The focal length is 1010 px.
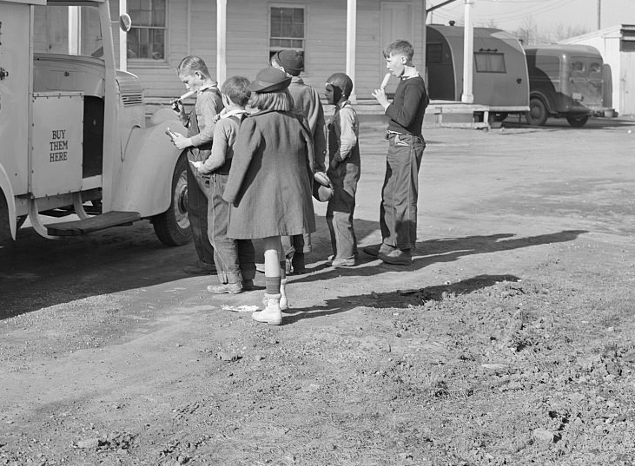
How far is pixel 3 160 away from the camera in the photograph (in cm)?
743

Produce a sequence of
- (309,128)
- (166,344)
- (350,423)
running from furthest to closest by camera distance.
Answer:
1. (309,128)
2. (166,344)
3. (350,423)

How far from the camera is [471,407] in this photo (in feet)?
17.5

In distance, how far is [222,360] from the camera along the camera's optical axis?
19.7 feet

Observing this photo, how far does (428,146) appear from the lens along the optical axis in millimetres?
21996

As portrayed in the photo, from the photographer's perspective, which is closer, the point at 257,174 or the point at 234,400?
the point at 234,400

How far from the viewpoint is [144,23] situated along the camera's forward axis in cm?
2415

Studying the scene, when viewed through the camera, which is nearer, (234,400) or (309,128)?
(234,400)

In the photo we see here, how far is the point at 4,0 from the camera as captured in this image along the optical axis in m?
7.25

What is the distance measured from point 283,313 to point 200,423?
2.23 m

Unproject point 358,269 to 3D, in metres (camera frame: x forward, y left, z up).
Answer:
(8.77, -0.35, -0.31)

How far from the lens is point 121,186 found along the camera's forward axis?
903cm

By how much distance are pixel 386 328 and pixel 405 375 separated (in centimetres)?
101

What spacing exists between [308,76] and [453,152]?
21.9ft

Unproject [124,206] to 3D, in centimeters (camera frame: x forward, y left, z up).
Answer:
(899, 172, 23)

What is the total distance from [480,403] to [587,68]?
29.1m

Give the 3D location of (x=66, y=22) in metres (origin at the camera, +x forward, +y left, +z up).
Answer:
(20.08, 5.03, 4.23)

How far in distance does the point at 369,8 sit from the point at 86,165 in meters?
19.1

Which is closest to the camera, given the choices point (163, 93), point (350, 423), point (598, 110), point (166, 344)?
point (350, 423)

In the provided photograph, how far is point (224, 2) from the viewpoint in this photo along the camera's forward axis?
74.8 ft

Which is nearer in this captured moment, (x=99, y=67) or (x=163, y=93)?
(x=99, y=67)

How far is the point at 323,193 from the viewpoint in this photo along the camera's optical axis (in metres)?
8.26

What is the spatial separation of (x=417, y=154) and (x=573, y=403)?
3.78 metres
